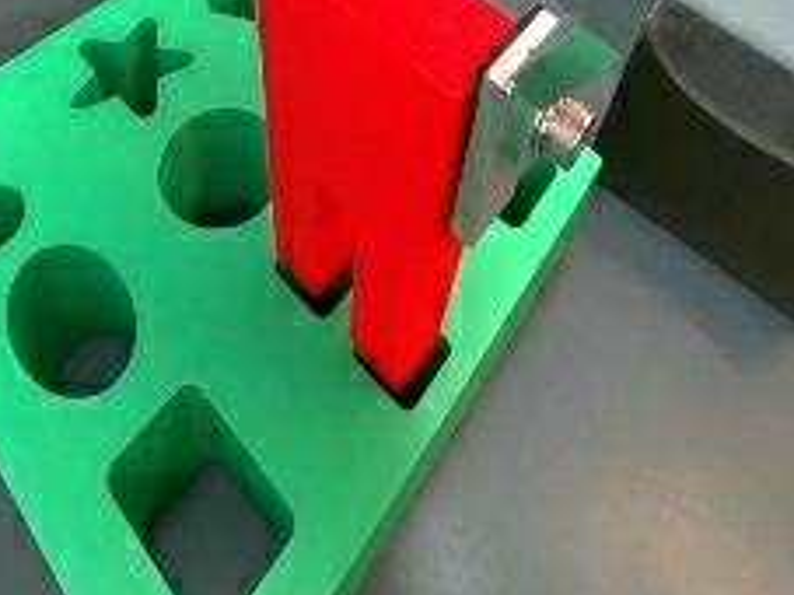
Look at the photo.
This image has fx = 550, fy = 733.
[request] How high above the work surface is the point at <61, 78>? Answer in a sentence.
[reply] The point at <61, 78> is 4.9 cm above the work surface.
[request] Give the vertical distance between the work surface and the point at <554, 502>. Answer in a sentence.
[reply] Measured up from the work surface, the point at <554, 502> is at 0.0 cm.
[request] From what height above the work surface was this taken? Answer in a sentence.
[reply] The camera is 21.7 cm above the work surface.
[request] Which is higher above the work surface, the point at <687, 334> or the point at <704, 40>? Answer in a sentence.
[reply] Of the point at <687, 334> and the point at <704, 40>, the point at <704, 40> is higher.
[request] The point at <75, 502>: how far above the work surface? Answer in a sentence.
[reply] Relative to the work surface, the height of the point at <75, 502> is 4.9 cm.
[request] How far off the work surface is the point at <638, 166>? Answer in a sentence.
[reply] The point at <638, 166> is 1.9 cm above the work surface.
